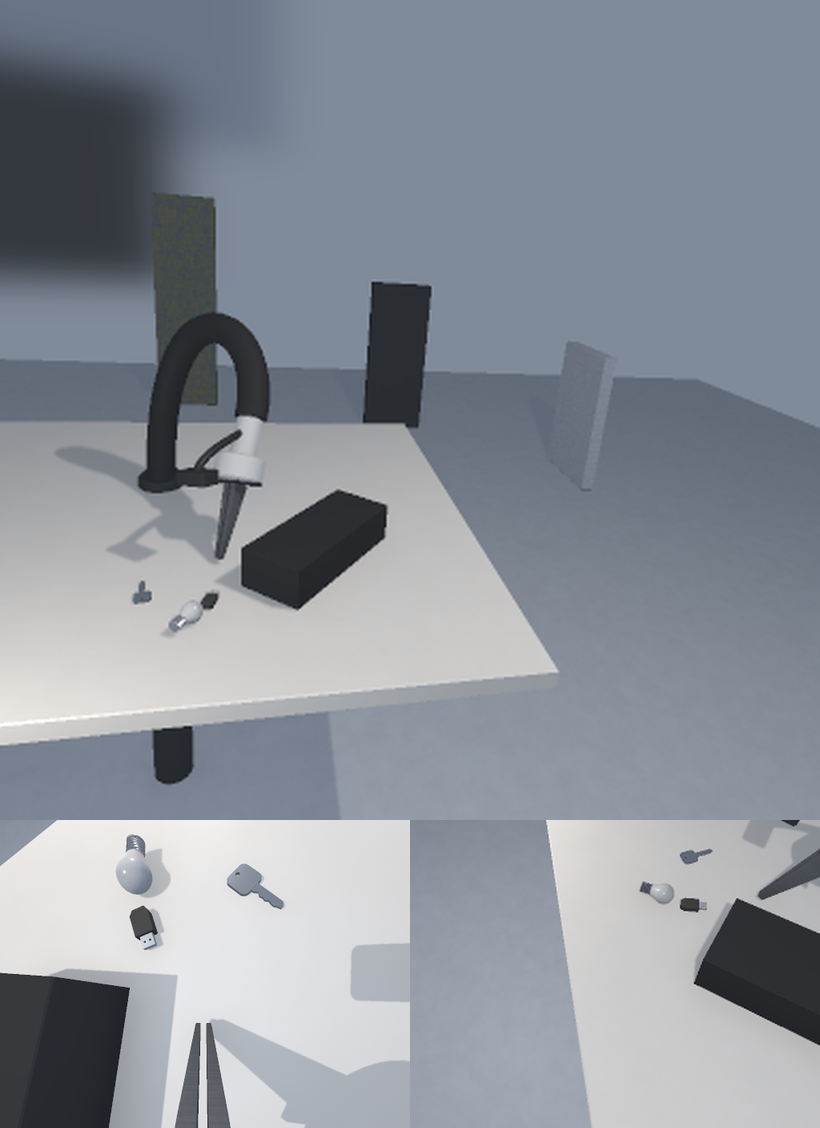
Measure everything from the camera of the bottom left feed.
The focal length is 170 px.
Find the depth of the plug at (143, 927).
15.1 centimeters.
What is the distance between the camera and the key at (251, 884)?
14.8 centimeters.
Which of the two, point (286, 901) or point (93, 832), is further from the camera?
Point (93, 832).
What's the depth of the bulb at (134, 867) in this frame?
14.1 centimeters.
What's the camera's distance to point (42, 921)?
18.5 centimeters.
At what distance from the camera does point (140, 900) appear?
16.8 centimeters.
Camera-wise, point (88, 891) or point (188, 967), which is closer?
Point (188, 967).
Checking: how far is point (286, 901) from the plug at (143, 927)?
12.5 centimeters.
